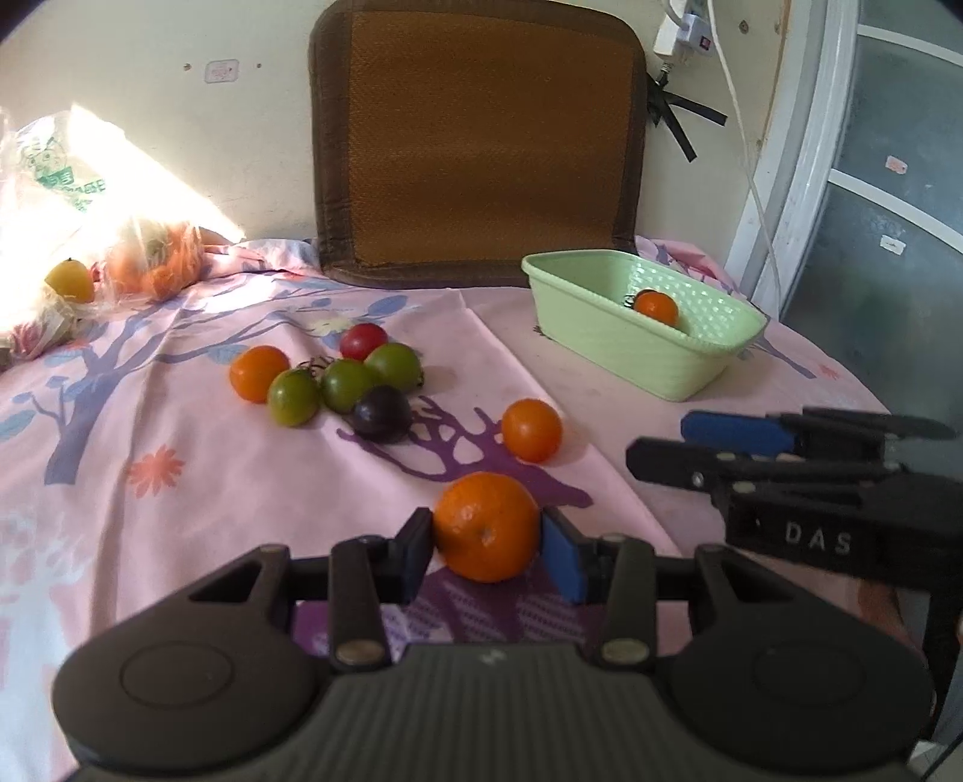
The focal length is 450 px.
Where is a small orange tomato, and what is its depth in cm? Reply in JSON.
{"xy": [532, 431], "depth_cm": 20.8}
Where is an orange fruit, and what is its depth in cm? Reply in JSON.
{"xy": [258, 373], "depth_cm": 20.9}
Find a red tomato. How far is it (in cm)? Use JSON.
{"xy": [363, 340], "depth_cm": 24.9}
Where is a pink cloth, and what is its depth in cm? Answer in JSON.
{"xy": [150, 482], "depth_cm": 15.9}
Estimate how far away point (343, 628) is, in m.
0.065
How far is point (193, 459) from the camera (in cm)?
17.7
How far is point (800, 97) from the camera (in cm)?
44.0
